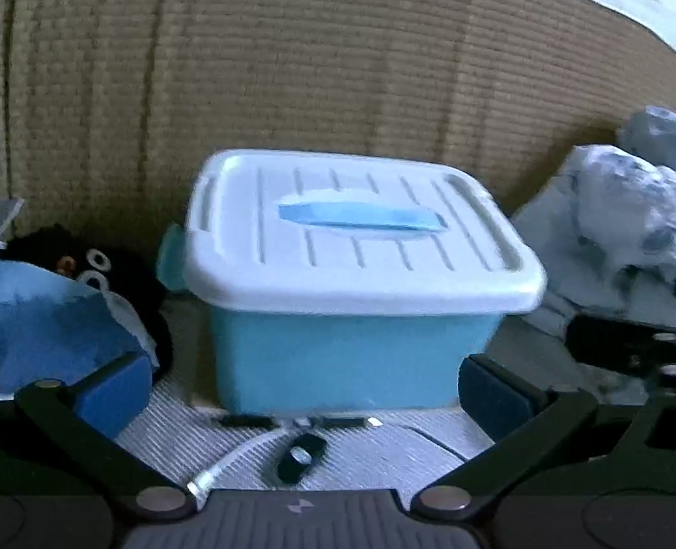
1. please estimate depth for the spot at pixel column 122, row 39
Reply in plain English.
Maybe 42 centimeters.
2. What's the distance between the spot at pixel column 523, row 406 and the spot at pixel column 122, row 39? Reply in plain English.
That's roughly 49 centimeters.
3. For this image, determine the depth of the spot at pixel column 602, row 172. Reply in plain English.
About 43 centimeters from the camera.
4. From the camera, how far is the spot at pixel column 531, row 298? Reply in plain English.
Around 34 centimeters.
5. How far away from the viewer does the spot at pixel column 243, row 470 sit? Reply in plain English.
35 centimeters from the camera.
6. How big is the depth gap between the spot at pixel column 341, row 145 and the spot at pixel column 523, row 406? Reply in plain English.
Looks like 42 centimeters.
